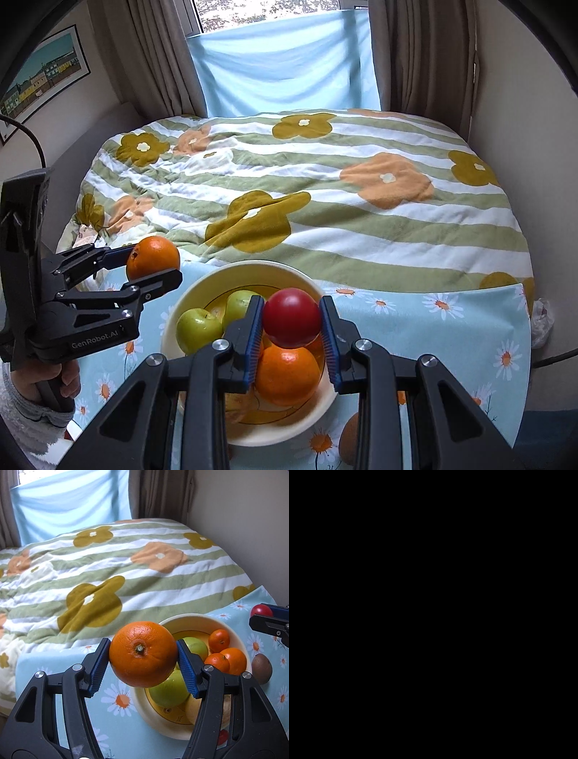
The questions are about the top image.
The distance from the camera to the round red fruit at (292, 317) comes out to 10.7 cm.
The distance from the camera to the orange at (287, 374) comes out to 15.6 cm.
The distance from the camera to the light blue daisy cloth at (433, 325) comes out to 20.2 cm.
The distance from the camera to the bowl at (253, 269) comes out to 25.4 cm.
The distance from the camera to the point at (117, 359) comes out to 23.1 cm.
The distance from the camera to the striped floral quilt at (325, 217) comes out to 54.0 cm.
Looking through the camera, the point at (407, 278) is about 42.2 cm away.
